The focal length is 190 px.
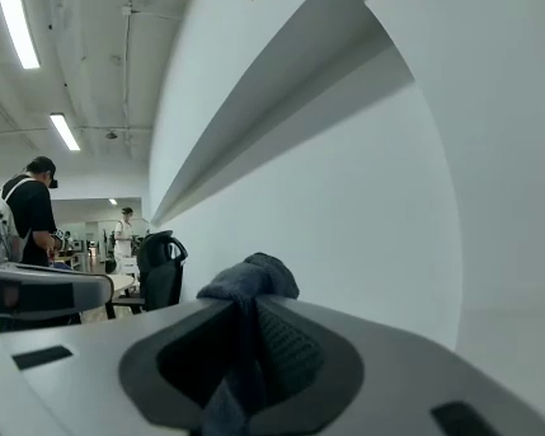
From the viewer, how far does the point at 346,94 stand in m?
0.36

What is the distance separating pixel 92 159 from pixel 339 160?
5.01 meters

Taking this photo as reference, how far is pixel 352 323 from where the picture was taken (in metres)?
0.08

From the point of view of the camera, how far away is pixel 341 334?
0.07 m

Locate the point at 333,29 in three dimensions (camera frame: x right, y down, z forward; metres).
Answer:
(0.135, -0.364, 0.275)

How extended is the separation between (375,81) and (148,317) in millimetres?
469

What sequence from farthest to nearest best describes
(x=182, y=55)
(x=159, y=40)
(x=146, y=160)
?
(x=146, y=160), (x=159, y=40), (x=182, y=55)

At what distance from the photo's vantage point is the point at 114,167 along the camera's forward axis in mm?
3365

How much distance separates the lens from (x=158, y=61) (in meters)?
1.57

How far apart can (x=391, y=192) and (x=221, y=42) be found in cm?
65.6

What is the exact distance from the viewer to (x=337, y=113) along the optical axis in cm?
39.2

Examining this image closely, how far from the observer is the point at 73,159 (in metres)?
2.76

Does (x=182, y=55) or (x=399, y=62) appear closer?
(x=399, y=62)

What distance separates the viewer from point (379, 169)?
34.5 centimetres

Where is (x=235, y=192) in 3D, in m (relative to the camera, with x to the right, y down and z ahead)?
(-0.157, -0.109, 0.806)

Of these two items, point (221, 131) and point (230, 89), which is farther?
point (221, 131)

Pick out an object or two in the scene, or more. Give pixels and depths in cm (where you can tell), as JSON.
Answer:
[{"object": "person", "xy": [33, 212]}, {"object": "cloth", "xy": [245, 281], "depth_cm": 11.1}]

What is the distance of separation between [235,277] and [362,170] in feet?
1.17
